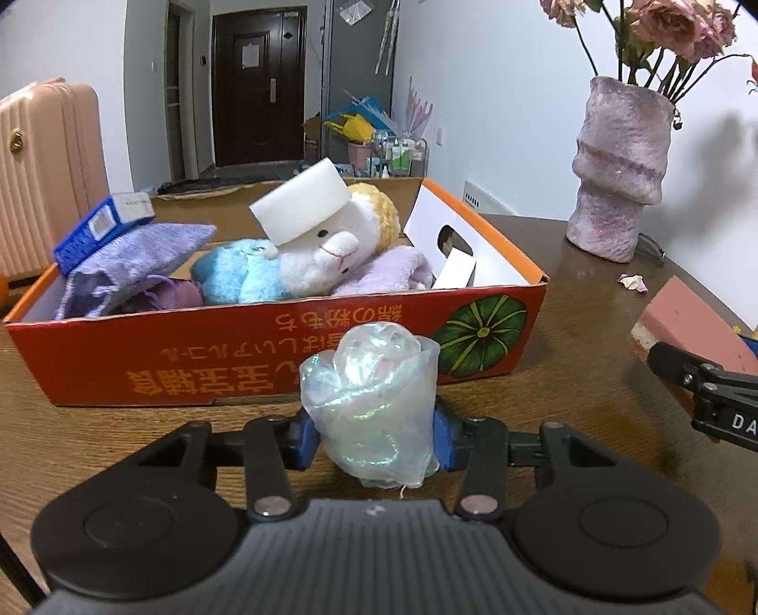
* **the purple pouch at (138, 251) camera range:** 0.17 meters.
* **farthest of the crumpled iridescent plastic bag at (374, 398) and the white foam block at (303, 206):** The white foam block.
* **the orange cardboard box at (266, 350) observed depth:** 0.17 meters.
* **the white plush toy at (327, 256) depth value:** 0.21 meters.
